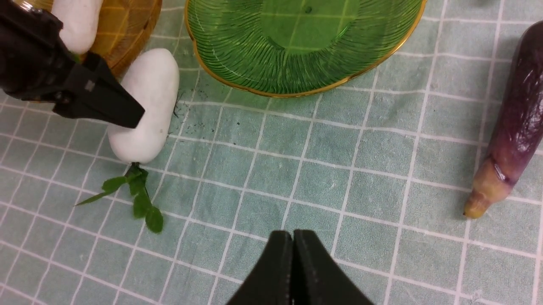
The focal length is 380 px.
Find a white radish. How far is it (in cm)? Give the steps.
Pixel: (149, 81)
Edge pixels: (128, 162), (162, 48)
Apparent size = sqrt((162 - 128)^2 + (162 - 48)^2) = 119 px
Actual size: about 12.7 cm
Depth = focal length * actual size / apparent size = 380 * 12.7 / 119 = 40.6 cm
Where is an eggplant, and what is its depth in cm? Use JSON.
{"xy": [517, 132], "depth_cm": 28.2}
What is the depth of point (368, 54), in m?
0.37
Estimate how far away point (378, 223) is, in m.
0.32
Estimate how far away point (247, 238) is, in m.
0.35
